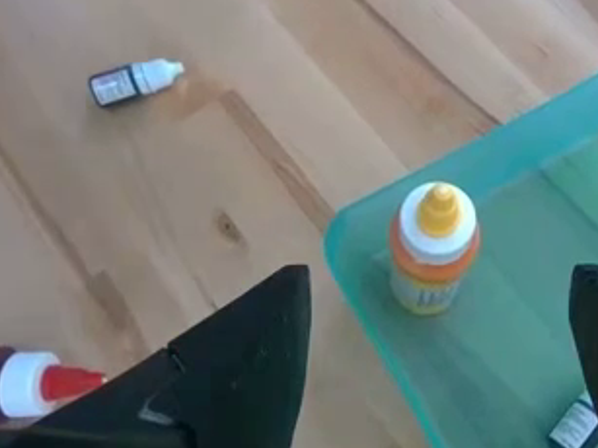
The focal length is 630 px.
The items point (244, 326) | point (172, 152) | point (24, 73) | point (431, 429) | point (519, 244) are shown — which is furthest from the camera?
point (24, 73)

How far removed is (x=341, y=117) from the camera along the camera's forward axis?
0.349 metres

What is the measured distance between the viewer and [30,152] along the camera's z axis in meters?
0.368

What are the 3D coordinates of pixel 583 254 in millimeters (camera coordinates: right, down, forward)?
(144, 16, 304)

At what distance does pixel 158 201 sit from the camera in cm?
34.7

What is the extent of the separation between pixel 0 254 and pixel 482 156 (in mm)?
254

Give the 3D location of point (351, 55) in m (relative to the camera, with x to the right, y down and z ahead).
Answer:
(0.031, -0.097, 0.361)

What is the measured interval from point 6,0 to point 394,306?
29.9 centimetres

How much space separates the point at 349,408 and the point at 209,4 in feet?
0.809

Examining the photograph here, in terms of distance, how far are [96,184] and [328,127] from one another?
127 millimetres

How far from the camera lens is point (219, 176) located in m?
0.347

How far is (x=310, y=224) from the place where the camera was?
0.331 m

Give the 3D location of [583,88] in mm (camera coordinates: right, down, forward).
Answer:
(159, -76, 332)

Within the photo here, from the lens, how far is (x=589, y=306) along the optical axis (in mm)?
102

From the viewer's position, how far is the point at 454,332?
0.990 ft

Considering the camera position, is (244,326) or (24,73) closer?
(244,326)

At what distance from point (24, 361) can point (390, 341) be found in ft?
0.536

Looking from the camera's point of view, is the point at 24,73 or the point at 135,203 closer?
the point at 135,203

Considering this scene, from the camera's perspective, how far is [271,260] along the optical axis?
0.328 meters

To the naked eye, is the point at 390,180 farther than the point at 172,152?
No

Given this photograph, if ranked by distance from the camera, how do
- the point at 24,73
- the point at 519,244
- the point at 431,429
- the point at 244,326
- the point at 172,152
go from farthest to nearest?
the point at 24,73 → the point at 172,152 → the point at 519,244 → the point at 431,429 → the point at 244,326

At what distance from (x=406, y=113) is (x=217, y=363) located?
28.9cm

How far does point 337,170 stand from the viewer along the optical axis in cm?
33.9
